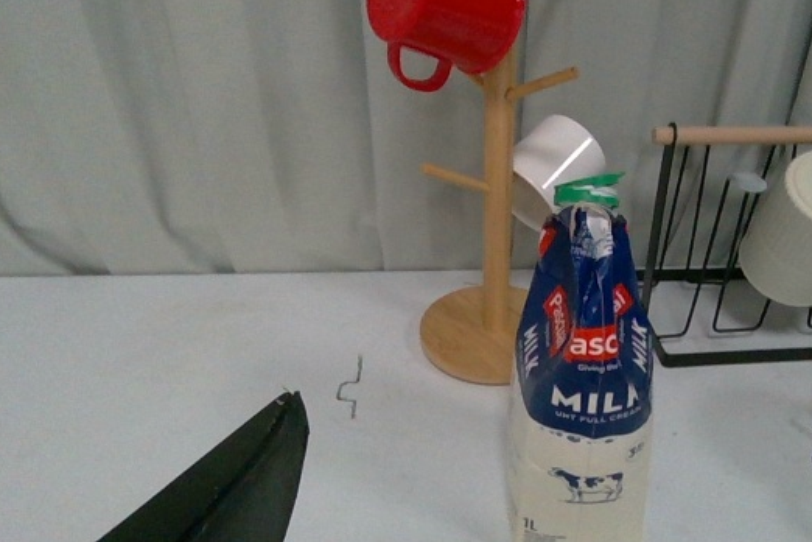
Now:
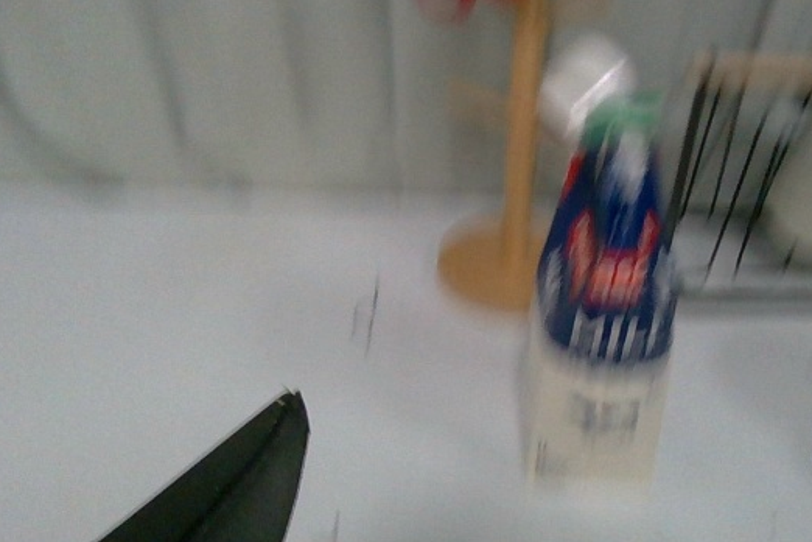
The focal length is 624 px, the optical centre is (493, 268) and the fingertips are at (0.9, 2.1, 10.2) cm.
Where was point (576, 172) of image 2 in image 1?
[548, 250]
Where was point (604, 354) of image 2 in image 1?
[583, 426]
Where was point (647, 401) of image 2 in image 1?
[630, 471]
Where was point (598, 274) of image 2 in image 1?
[572, 350]
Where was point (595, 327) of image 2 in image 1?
[572, 401]
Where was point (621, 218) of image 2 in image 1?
[590, 296]
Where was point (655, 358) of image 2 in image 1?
[634, 429]
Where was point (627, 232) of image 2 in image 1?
[598, 309]
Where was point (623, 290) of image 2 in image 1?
[597, 364]
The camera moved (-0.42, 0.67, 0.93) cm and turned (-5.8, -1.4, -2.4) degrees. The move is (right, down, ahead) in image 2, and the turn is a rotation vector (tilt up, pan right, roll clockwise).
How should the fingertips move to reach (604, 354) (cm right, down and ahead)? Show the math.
In image 1: (583, 426)
Lens distortion: small
Without the rotation = (583, 426) rotated by (5.8, 1.4, 2.4) degrees = (591, 365)
Parallax in x = 591 − 604 = -13 px
Pixels from centre = 591 − 493 = 98 px
Depth = (focal length × move right − pixels from centre × move ahead) / parallax = (624 × (-0.42) − 98 × 0.93) / (-13) = (-262.08 − 91.14) / (-13) = -353.22 / (-13) = 27.2 cm
Right of the camera = (x − centre x) × depth / focal length = (604 − 493) × 27.2 / 624 = 4.8 cm
Down from the camera = (y − centre y) × depth / focal length = (354 − 268) × 27.2 / 624 = 3.7 cm
Offset = (right, down, depth) − fingertips = (4.8, 3.7, 27.2) − (0.9, 2.1, 10.2) = (3.9, 1.6, 17.0) cm
Would the fingertips close on that exact spot? no
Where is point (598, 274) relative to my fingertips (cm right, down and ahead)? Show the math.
In image 1: (572, 350)
Lens distortion: small
Without the rotation = (572, 350) rotated by (5.8, 1.4, 2.4) degrees = (585, 290)
Parallax in y = 290 − 274 = 16 px
Pixels from centre = 290 − 268 = 22 px
Depth = (focal length × move down − pixels from centre × move ahead) / parallax = (624 × 0.67 − 22 × 0.93) / 16 = (418.08 − 20.46) / 16 = 397.62 / 16 = 24.9 cm
Right of the camera = (x − centre x) × depth / focal length = (598 − 493) × 24.9 / 624 = 4.2 cm
Down from the camera = (y − centre y) × depth / focal length = (274 − 268) × 24.9 / 624 = 0.2 cm
Offset = (right, down, depth) − fingertips = (4.2, 0.2, 24.9) − (0.9, 2.1, 10.2) = (3.3, -1.9, 14.7) cm
Would the fingertips close on that exact spot? no
